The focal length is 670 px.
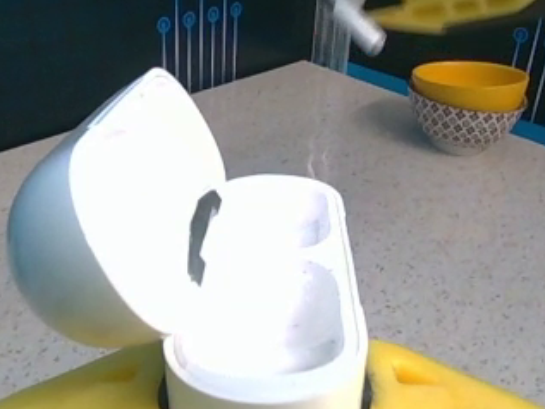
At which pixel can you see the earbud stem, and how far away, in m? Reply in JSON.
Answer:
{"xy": [356, 23], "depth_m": 0.200}

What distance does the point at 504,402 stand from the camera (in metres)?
0.072

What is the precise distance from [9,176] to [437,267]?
37.0 cm

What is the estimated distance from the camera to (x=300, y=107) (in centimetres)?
75.8

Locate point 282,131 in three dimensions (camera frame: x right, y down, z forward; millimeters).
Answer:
(11, -77, 699)

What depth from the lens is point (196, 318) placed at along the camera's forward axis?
2.80 inches

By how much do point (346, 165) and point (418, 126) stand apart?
0.452ft

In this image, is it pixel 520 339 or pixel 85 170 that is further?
pixel 520 339

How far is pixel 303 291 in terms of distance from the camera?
0.249 feet

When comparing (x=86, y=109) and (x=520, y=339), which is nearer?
(x=520, y=339)

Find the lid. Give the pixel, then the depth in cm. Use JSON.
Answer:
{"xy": [112, 215], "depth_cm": 6.3}

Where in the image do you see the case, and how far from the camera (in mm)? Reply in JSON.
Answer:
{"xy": [267, 327], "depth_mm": 71}

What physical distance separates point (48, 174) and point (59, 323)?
1.4 cm

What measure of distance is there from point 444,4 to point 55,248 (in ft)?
0.594

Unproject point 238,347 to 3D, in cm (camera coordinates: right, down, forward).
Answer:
(-0.3, 1.4, 6.9)

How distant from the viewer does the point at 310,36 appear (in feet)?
2.981

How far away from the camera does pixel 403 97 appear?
804mm

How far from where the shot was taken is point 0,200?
54.8 centimetres

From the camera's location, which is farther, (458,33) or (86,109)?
(458,33)

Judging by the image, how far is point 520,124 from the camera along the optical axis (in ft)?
2.575
